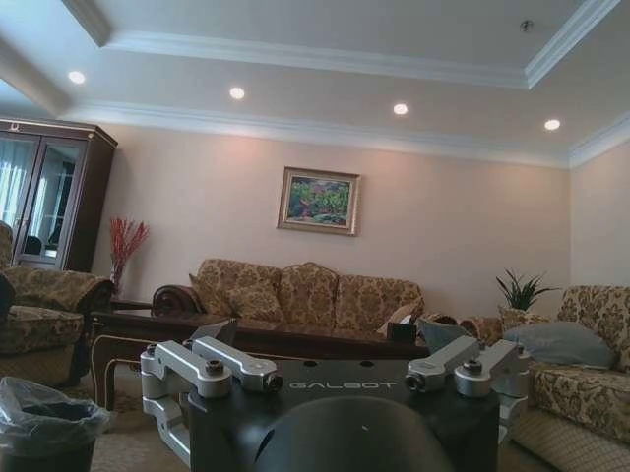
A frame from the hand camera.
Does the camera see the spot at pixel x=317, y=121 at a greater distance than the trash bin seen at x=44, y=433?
yep

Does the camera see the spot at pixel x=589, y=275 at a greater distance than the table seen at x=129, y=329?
yep

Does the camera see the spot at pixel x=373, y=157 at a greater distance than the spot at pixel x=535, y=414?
yep

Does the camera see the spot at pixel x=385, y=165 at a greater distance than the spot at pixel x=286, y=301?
yep

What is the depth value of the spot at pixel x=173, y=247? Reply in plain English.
It's roughly 3.85 meters from the lens.

